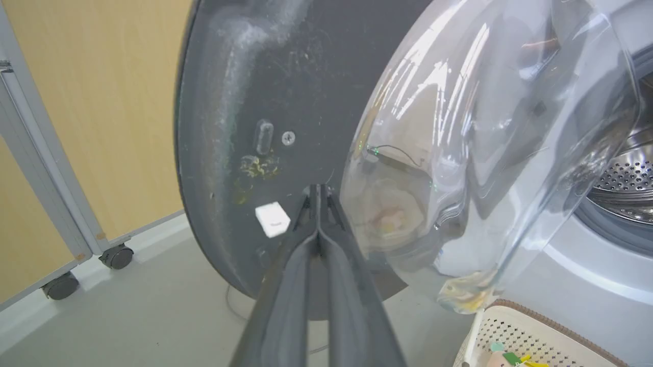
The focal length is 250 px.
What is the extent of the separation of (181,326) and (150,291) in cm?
14.7

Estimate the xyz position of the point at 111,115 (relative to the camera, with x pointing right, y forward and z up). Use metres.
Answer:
(-0.455, 0.524, 0.131)

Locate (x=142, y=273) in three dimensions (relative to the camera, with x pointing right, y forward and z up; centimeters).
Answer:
(-48.9, 66.4, -26.4)

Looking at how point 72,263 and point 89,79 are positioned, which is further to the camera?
point 72,263

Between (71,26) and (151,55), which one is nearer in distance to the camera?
(71,26)

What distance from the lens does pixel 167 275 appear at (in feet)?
2.17

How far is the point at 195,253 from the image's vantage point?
732 millimetres

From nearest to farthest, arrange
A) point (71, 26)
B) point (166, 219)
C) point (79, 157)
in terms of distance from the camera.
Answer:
point (71, 26)
point (79, 157)
point (166, 219)

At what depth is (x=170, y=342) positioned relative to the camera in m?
0.52

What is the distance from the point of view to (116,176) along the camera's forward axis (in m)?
0.58

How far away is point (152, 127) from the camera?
0.61 m

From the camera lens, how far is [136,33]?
1.639 feet

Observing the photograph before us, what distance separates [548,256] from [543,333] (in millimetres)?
145

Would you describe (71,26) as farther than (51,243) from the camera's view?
No

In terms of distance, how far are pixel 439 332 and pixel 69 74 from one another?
3.058 ft

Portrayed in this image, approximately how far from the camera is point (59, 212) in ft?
1.69

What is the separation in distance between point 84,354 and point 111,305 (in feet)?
0.37

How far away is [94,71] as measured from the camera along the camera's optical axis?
467 mm

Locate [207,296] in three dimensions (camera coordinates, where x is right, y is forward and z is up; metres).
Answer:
(-0.287, 0.618, -0.299)

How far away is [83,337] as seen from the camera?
51.2 cm

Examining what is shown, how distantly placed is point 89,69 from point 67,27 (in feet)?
0.25

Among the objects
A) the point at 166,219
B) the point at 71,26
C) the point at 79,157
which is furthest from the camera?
the point at 166,219

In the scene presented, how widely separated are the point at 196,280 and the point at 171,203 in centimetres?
24.4
